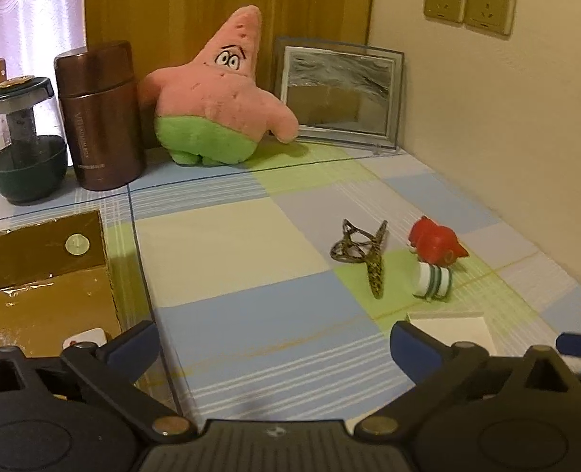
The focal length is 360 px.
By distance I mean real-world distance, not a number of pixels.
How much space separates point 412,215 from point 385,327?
0.196 m

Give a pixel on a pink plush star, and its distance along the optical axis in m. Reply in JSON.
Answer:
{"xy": [219, 92], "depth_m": 0.430}

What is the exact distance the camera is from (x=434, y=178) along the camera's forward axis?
0.529 metres

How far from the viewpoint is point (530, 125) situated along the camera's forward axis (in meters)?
0.378

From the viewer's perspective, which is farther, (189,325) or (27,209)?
(27,209)

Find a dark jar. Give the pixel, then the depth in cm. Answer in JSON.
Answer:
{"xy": [24, 140], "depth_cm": 37.0}

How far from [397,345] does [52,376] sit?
0.376 feet

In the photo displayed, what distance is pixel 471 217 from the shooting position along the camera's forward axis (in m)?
0.448

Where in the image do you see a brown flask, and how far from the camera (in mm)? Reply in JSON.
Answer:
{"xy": [102, 116], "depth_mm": 393}

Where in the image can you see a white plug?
[87, 336]

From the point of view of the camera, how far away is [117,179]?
17.34 inches

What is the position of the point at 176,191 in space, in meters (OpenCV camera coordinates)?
(-0.147, -0.059, 0.445)

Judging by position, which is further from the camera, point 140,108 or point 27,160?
point 140,108

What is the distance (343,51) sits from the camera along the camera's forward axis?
0.535 metres

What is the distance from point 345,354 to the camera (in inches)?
10.58

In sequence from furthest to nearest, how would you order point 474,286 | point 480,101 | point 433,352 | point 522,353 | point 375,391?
point 480,101
point 474,286
point 522,353
point 375,391
point 433,352

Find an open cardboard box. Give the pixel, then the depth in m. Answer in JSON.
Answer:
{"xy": [14, 249], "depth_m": 0.263}

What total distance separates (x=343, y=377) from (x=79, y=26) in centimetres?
137.0

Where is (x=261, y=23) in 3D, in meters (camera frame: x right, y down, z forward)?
(-0.045, -0.350, 0.511)

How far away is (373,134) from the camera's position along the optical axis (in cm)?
57.9

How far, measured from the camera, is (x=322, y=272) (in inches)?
13.50

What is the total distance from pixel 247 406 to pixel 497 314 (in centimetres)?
25.3
